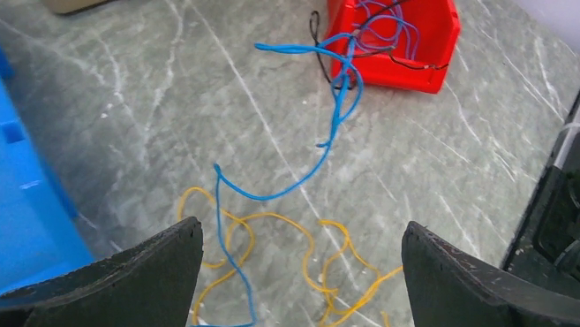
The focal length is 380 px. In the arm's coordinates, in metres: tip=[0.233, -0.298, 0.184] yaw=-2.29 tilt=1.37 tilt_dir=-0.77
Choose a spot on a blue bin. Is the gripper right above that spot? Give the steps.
Blue bin: at (13, 241)
Where the gripper would land: (248, 300)
Gap right in the image ≈ -0.165 m
Gap up in the image ≈ 0.027 m
Image right, in the arm's axes = (cos(yaw), sin(yaw)) = (cos(-2.29), sin(-2.29)) = (-0.659, -0.752)
Image up, in the arm's axes = (-sin(yaw), cos(yaw)) = (0.752, -0.659)
Move = gap right × image right + gap up × image up = -0.165 × (-0.659, -0.752) + 0.027 × (0.752, -0.659) = (0.129, 0.106) m
Goal = tip + move = (0.233, -0.298) + (0.129, 0.106) = (0.362, -0.192) m
Distance to move = √(0.129² + 0.106²) = 0.167 m
Lined up (within 0.02 m)? 0.167 ≥ 0.02, so no
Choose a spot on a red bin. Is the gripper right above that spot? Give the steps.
Red bin: at (429, 11)
Where the gripper would land: (248, 300)
Gap right in the image ≈ 0.158 m
Gap up in the image ≈ 0.302 m
Image right, in the arm's axes = (cos(yaw), sin(yaw)) = (cos(-2.29), sin(-2.29)) = (-0.659, -0.752)
Image up, in the arm's axes = (-sin(yaw), cos(yaw)) = (0.752, -0.659)
Move = gap right × image right + gap up × image up = 0.158 × (-0.659, -0.752) + 0.302 × (0.752, -0.659) = (0.123, -0.318) m
Goal = tip + move = (0.233, -0.298) + (0.123, -0.318) = (0.356, -0.616) m
Distance to move = √(0.123² + (-0.318)²) = 0.341 m
Lined up (within 0.02 m)? 0.341 ≥ 0.02, so no
